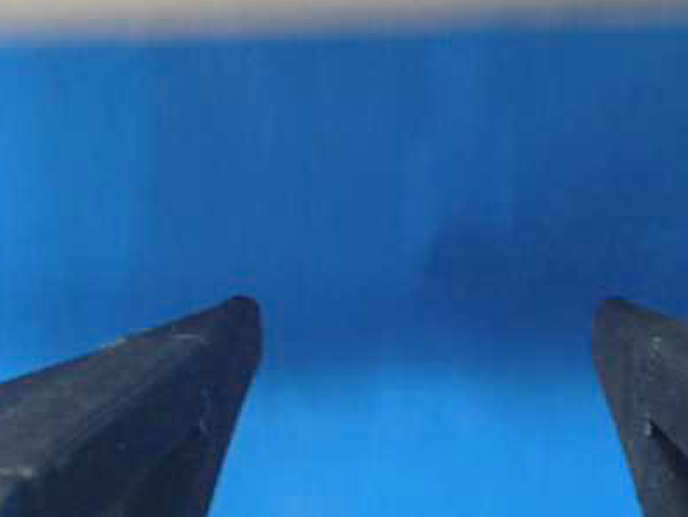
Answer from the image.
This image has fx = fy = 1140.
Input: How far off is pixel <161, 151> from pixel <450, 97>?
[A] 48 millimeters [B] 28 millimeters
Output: [A] 48 millimeters
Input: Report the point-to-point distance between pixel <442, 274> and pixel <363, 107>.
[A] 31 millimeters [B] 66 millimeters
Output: [A] 31 millimeters
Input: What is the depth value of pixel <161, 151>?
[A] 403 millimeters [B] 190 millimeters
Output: [B] 190 millimeters
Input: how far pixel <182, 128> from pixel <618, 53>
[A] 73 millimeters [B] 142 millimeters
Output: [A] 73 millimeters
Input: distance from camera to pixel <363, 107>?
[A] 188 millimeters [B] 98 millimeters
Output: [A] 188 millimeters
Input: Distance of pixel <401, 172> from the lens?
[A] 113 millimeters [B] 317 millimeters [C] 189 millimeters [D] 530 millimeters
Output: [C] 189 millimeters
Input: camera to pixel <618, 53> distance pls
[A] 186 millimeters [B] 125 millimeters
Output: [A] 186 millimeters
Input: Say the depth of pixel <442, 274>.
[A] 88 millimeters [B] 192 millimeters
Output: [B] 192 millimeters
